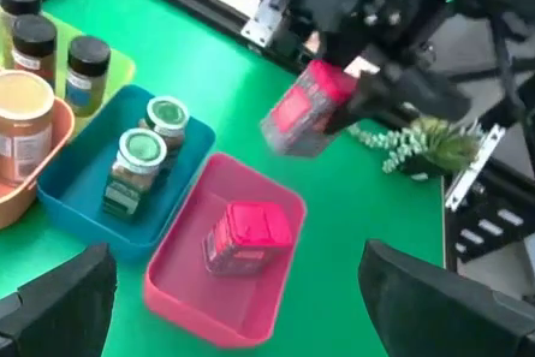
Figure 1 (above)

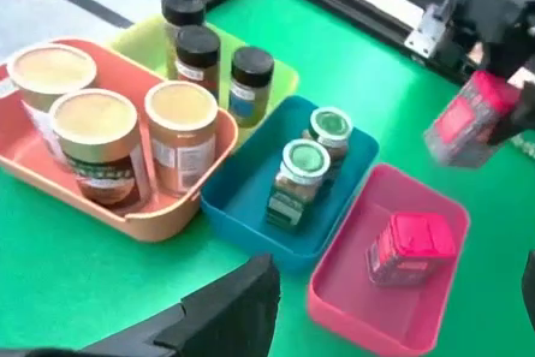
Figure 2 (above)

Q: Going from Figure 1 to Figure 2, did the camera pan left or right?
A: left
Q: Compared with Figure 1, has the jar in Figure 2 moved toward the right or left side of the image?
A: right
